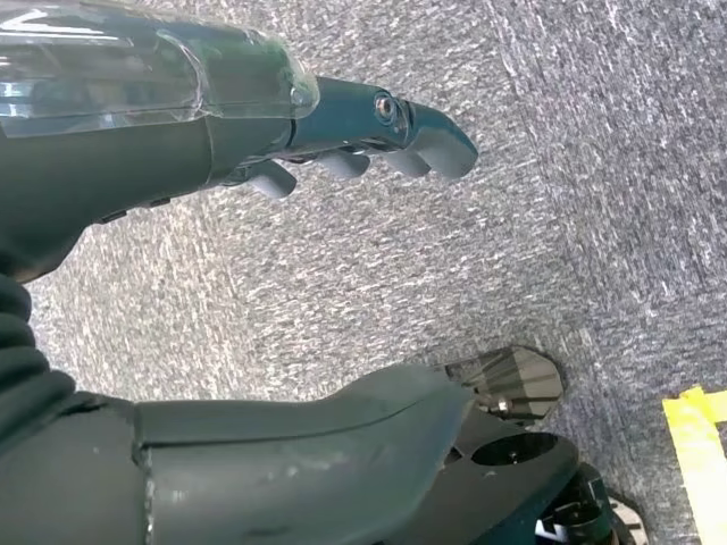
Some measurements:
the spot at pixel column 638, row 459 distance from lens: 497 mm
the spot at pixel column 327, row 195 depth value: 599 mm
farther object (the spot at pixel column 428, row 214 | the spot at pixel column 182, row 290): The spot at pixel column 182, row 290
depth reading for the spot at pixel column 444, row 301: 556 mm
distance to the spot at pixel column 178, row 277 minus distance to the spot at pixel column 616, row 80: 206 mm
